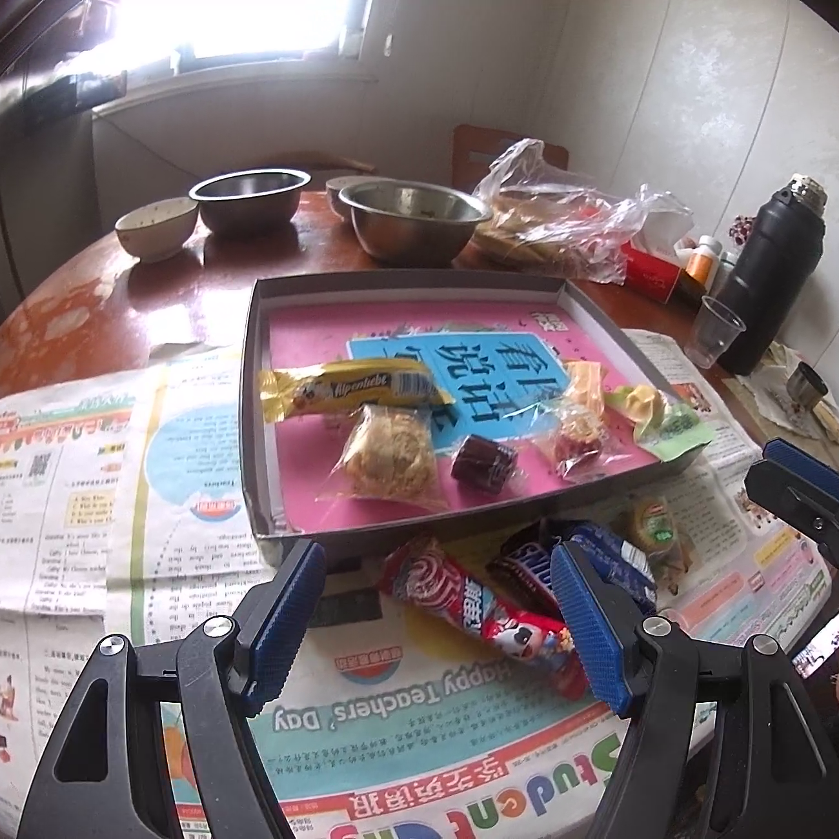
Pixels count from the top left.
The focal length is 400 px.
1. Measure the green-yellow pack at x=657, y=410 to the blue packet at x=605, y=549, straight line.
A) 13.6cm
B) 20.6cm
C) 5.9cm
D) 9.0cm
A
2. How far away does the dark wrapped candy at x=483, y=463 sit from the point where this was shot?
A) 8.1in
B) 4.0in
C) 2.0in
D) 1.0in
A
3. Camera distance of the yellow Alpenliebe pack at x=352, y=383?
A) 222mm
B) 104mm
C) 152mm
A
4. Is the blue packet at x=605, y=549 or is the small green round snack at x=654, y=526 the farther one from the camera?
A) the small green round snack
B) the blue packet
A
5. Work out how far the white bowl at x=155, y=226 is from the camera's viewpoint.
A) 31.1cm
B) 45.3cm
A
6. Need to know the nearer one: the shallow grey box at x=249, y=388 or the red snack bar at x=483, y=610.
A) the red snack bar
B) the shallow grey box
A
